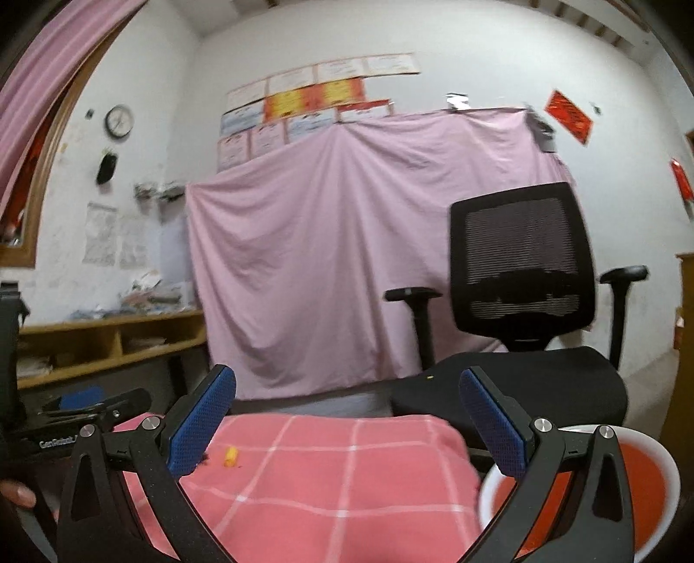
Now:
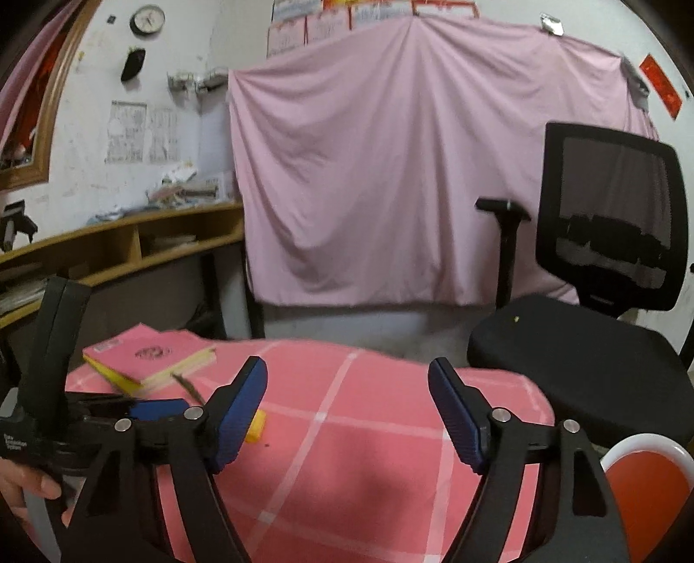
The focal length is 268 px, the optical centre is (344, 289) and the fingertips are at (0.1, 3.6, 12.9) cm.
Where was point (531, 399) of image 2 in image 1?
[429, 427]
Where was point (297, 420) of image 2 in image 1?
[256, 452]
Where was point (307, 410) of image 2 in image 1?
[263, 446]
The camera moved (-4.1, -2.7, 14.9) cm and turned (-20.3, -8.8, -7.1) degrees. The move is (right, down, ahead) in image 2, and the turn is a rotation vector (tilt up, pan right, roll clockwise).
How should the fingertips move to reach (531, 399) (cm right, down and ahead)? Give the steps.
Match in image 1: (429, 427)
Lens distortion: too large to triangulate
Estimated depth ≈ 21.4 cm
Right of the camera ≈ 19.8 cm
Down from the camera ≈ 11.7 cm
Offset = (right, down, depth) - fingertips = (19.8, 11.7, 21.4) - (0.1, 3.6, 12.9) = (19.7, 8.1, 8.5) cm
Between the fingers? no
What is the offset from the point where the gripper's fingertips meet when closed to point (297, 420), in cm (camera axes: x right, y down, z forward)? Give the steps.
Match in image 1: (256, 452)
Lens distortion: too large to triangulate
Estimated depth ≈ 20.8 cm
Right of the camera ≈ -4.0 cm
Down from the camera ≈ 11.3 cm
Offset = (right, down, depth) - fingertips = (-4.0, 11.3, 20.8) - (0.1, 3.6, 12.9) = (-4.1, 7.7, 7.9) cm
Between the fingers? no
